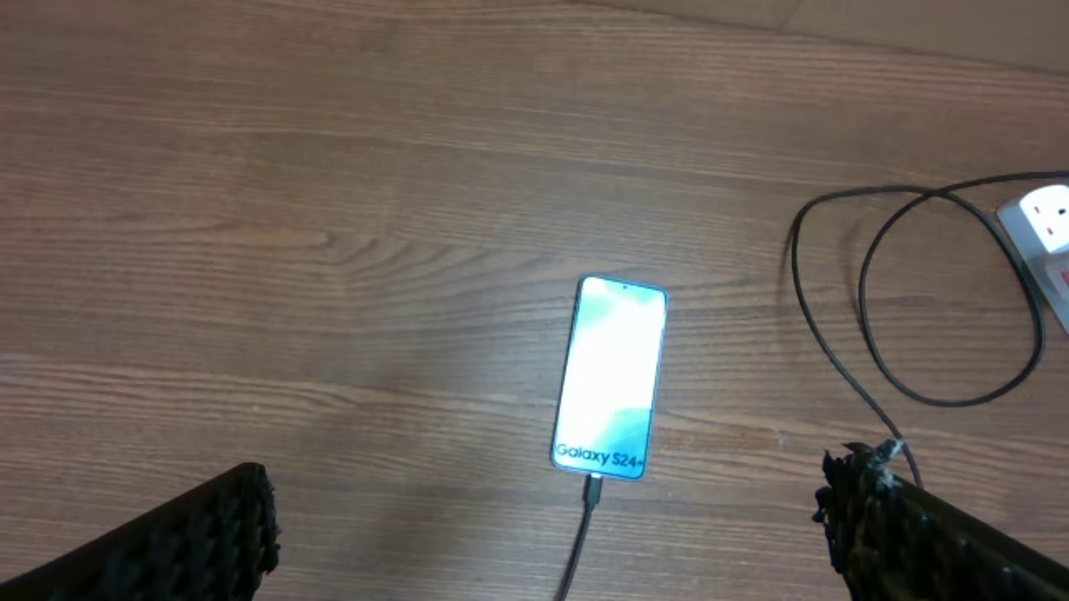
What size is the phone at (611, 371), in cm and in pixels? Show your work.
Actual size ≈ 15.6 cm
Opposite edges: (596, 472), (626, 283)
Apparent size = √((626 − 596)² + (472 − 283)²) = 191 px
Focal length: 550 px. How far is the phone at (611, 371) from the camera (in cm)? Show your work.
Distance = focal length × actual size / apparent size = 550 × 15.6 / 191 = 44.9 cm
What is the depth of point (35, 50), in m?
0.45
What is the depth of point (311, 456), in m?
0.41
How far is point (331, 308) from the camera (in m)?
0.44
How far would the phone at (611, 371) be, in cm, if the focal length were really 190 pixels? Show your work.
Distance = focal length × actual size / apparent size = 190 × 15.6 / 191 = 15.5 cm
